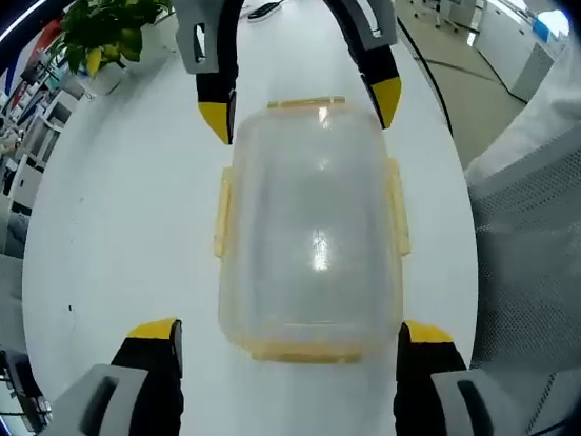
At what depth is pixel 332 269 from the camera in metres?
0.187

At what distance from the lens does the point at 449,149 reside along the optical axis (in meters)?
0.200

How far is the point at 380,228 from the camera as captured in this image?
19.0cm

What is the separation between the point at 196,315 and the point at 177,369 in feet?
0.458

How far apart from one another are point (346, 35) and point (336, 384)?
0.853 ft

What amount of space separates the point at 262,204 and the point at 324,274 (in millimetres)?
89

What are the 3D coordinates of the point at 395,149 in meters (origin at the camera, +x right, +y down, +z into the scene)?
(0.111, -0.074, 0.211)

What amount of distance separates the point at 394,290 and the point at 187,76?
46.5 centimetres

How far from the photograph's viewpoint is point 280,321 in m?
0.180

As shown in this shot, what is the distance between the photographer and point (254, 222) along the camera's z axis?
8.35 inches

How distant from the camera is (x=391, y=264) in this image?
17.9cm

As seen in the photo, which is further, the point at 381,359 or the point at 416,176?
the point at 416,176

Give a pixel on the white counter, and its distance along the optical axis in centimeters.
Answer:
[117,243], 23.9 centimeters

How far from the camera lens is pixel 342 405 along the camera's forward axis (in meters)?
0.145

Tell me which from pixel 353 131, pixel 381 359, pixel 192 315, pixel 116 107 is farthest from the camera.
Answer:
pixel 116 107

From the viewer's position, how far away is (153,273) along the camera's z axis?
0.215 metres

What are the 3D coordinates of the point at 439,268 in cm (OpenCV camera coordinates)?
(13.8, 4.6, 16.9)

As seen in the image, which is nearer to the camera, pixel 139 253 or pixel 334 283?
pixel 334 283

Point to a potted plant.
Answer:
(112,23)
